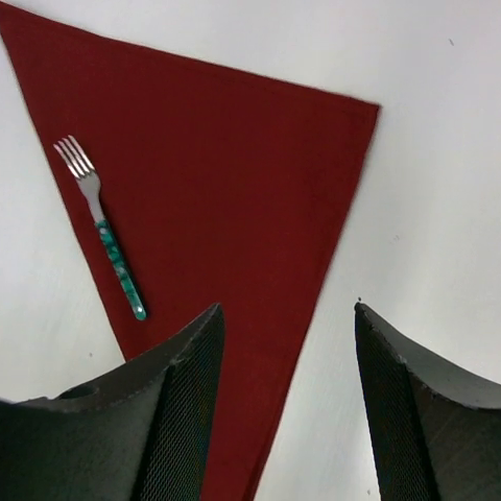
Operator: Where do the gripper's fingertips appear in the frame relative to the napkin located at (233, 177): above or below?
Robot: below
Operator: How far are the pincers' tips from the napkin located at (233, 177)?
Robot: about 295 millimeters
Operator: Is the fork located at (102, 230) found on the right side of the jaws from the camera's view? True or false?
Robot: false
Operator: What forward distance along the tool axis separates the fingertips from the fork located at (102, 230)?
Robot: about 221 millimeters
